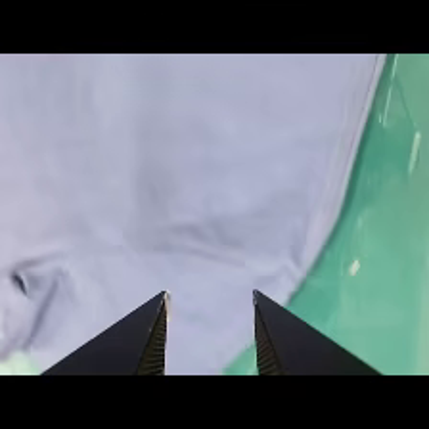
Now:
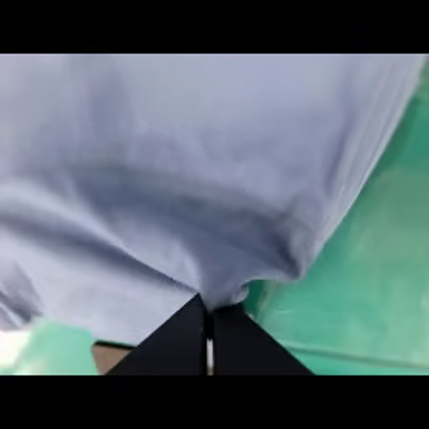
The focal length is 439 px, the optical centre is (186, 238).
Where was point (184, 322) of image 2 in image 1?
on the gripper
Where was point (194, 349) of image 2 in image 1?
on the gripper
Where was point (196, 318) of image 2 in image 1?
on the gripper
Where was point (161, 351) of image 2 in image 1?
on the gripper
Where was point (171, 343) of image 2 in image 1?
on the gripper
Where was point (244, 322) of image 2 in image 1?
on the gripper
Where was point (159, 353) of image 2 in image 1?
on the gripper
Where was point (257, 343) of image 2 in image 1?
on the gripper
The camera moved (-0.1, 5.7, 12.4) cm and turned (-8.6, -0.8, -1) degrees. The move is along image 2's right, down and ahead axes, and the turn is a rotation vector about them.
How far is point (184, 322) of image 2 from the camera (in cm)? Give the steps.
In image 1: it moves with the camera, so can't triangulate
Estimated depth ~ 13.5 cm
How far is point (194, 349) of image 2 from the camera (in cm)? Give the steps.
In image 1: it moves with the camera, so can't triangulate
Estimated depth ~ 12.1 cm
